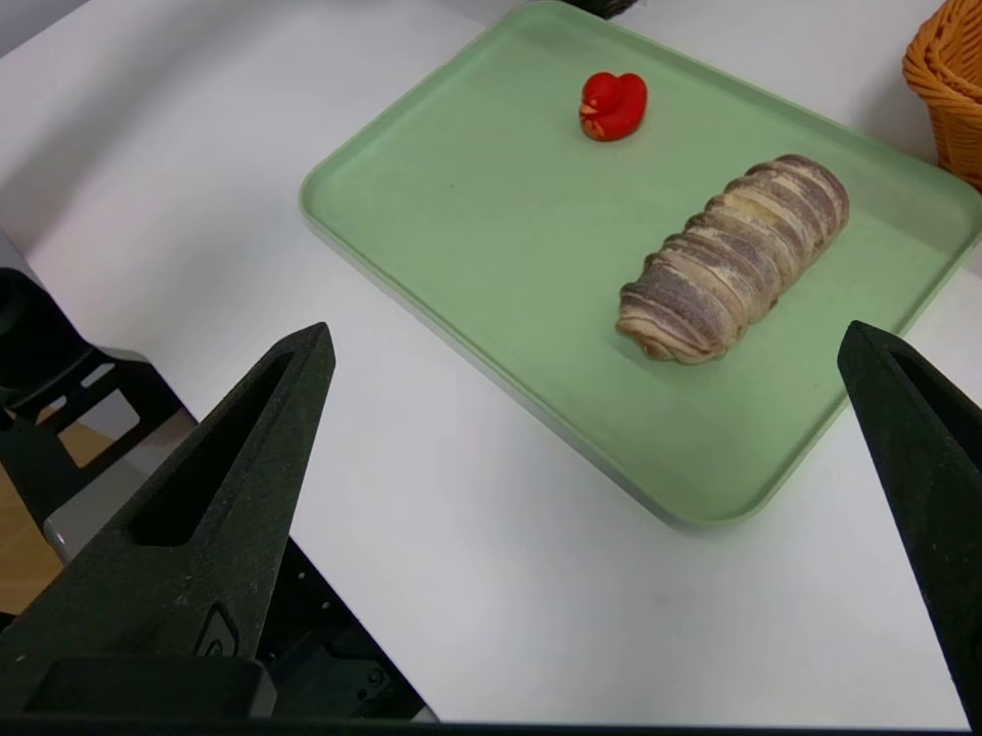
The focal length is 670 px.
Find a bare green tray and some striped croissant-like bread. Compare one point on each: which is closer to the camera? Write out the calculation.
Bare green tray: pixel (505, 216), depth ≈ 44.4 cm
Striped croissant-like bread: pixel (728, 264), depth ≈ 34.8 cm
Compare the depths: 34.8 < 44.4
Closer to the camera: striped croissant-like bread
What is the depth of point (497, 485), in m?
0.361
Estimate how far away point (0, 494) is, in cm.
133.9
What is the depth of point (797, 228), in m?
0.358
